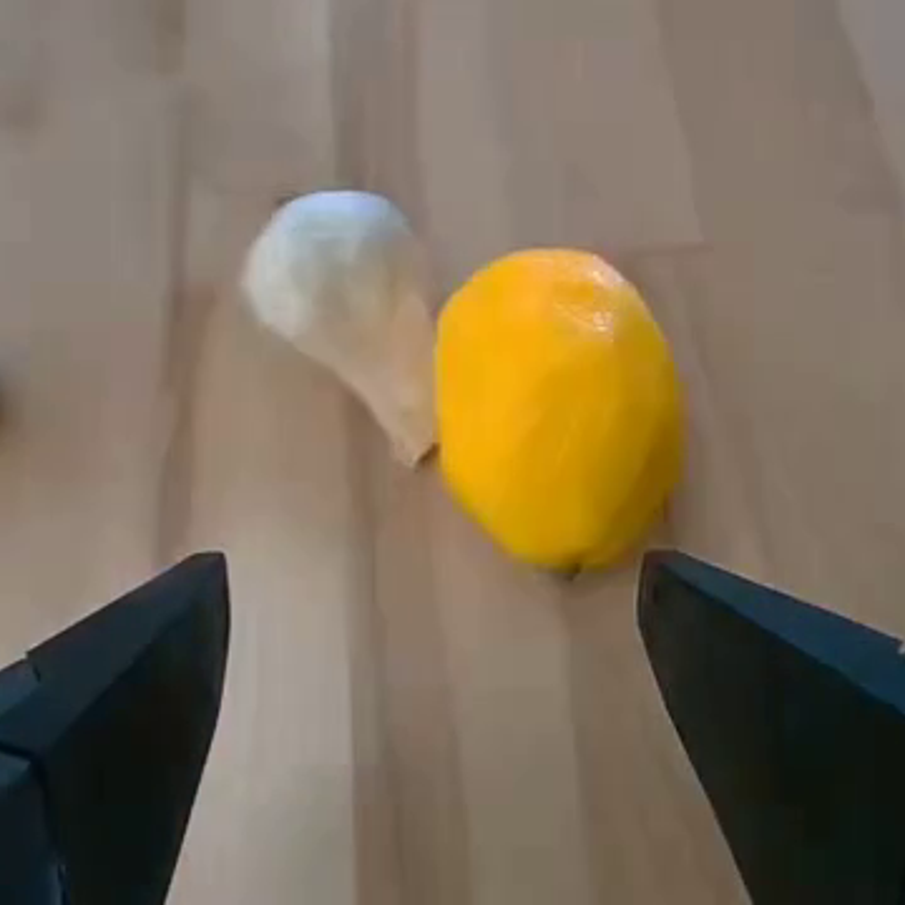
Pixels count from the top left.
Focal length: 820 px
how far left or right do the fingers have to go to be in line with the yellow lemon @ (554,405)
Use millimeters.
Right: 24mm.
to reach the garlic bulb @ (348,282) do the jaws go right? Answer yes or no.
No.
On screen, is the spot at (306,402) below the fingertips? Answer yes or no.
No.
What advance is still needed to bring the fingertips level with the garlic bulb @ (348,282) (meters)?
0.078m.
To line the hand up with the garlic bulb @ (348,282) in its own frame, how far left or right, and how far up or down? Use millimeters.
Left: 13mm / up: 32mm.
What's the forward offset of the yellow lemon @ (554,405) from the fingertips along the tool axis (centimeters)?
4.1cm.
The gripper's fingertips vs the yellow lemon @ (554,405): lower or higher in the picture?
Lower.
